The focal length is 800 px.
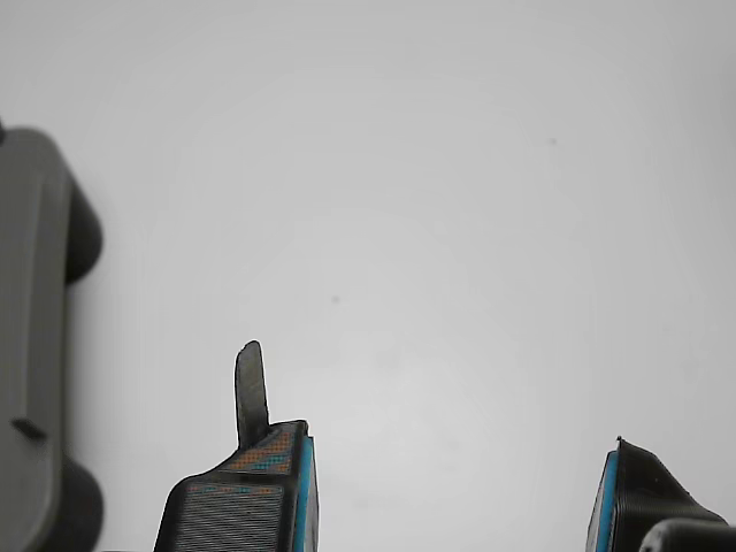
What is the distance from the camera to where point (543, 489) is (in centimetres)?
27.9

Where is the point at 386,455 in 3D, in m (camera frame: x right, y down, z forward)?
(0.002, 0.059, 0.286)

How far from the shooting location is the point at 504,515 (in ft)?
0.904

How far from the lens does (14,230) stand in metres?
0.262

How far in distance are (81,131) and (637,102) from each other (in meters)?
0.271

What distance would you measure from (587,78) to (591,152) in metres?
0.045

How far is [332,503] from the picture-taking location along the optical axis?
10.98 inches

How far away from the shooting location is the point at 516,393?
295 millimetres

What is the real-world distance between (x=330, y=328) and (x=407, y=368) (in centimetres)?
3.4

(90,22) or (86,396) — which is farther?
(90,22)

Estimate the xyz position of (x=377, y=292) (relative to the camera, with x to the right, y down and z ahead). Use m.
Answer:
(-0.001, -0.001, 0.315)

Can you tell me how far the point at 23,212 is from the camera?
265mm

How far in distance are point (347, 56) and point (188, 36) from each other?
0.086 metres

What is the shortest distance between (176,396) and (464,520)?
0.119 m

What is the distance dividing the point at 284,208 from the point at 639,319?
0.508ft

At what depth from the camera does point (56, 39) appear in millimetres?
385

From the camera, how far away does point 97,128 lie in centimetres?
35.5

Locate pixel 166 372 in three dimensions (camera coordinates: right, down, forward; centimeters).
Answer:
(-8.5, 3.1, 30.2)

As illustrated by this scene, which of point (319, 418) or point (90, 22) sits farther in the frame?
point (90, 22)

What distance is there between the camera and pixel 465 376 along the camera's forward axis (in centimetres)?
29.9
